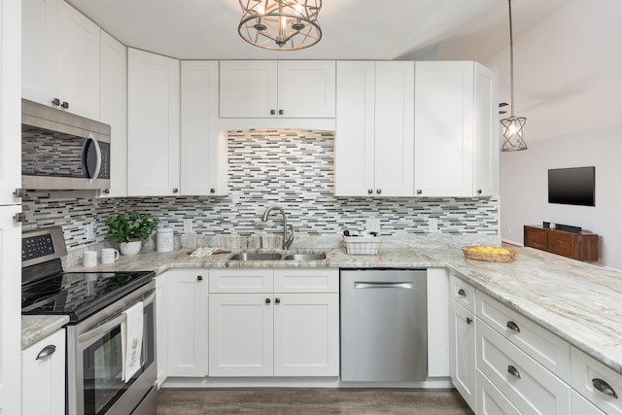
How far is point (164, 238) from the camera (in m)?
2.64
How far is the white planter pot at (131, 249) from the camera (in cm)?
247.5
